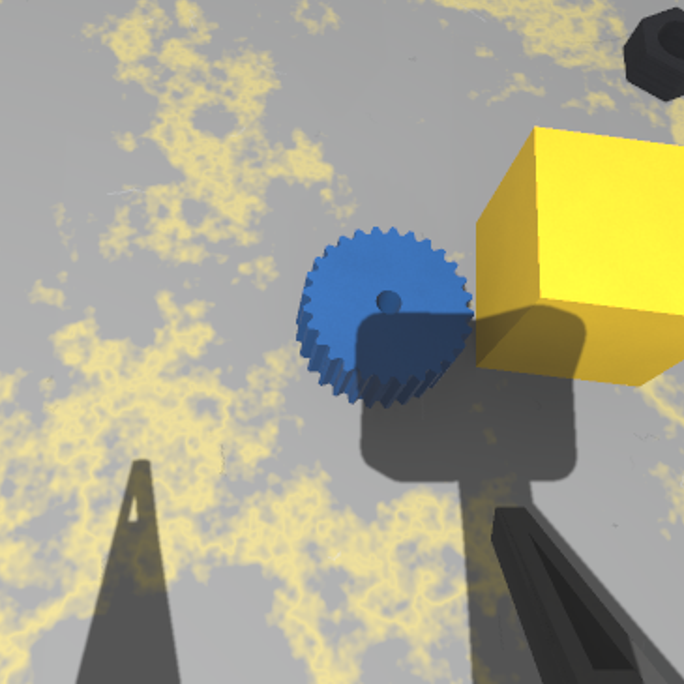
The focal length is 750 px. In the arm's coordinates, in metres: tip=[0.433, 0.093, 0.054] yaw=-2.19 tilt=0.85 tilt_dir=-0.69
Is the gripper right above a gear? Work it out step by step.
Gear: at (377, 338)
Going straight down, the gripper lands at: (216, 577)
Offset right in the image ≈ 0.039 m
Offset up in the image ≈ 0.055 m
Image right, in the arm's axes = (cos(yaw), sin(yaw)) = (cos(-2.19), sin(-2.19)) = (-0.580, -0.814)
Image up, in the arm's axes = (-sin(yaw), cos(yaw)) = (0.814, -0.580)
Move = offset right × image right + offset up × image up = 0.039 × (-0.580, -0.814) + 0.055 × (0.814, -0.580) = (0.022, -0.064) m
Target = tip + move = (0.433, 0.093) + (0.022, -0.064) = (0.455, 0.029) m
Distance to move = √(0.022² + (-0.064)²) = 0.068 m
Lined up (within 0.02 m)? 0.068 ≥ 0.02, so no
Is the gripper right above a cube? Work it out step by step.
Cube: at (604, 259)
Going straight down, the gripper lands at: (216, 577)
Offset right in the image ≈ 0.088 m
Offset up in the image ≈ 0.065 m
Image right, in the arm's axes = (cos(yaw), sin(yaw)) = (cos(-2.19), sin(-2.19)) = (-0.580, -0.814)
Image up, in the arm's axes = (-sin(yaw), cos(yaw)) = (0.814, -0.580)
Move = offset right × image right + offset up × image up = 0.088 × (-0.580, -0.814) + 0.065 × (0.814, -0.580) = (0.002, -0.109) m
Target = tip + move = (0.433, 0.093) + (0.002, -0.109) = (0.435, -0.016) m
Distance to move = √(0.002² + (-0.109)²) = 0.109 m
Lined up (within 0.02 m)? 0.109 ≥ 0.02, so no
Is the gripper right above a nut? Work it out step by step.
Nut: at (681, 42)
Going straight down, the gripper lands at: (216, 577)
Offset right in the image ≈ 0.155 m
Offset up in the image ≈ 0.172 m
Image right, in the arm's axes = (cos(yaw), sin(yaw)) = (cos(-2.19), sin(-2.19)) = (-0.580, -0.814)
Image up, in the arm's axes = (-sin(yaw), cos(yaw)) = (0.814, -0.580)
Move = offset right × image right + offset up × image up = 0.155 × (-0.580, -0.814) + 0.172 × (0.814, -0.580) = (0.050, -0.226) m
Target = tip + move = (0.433, 0.093) + (0.050, -0.226) = (0.483, -0.133) m
Distance to move = √(0.050² + (-0.226)²) = 0.231 m
Lined up (within 0.02 m)? 0.231 ≥ 0.02, so no
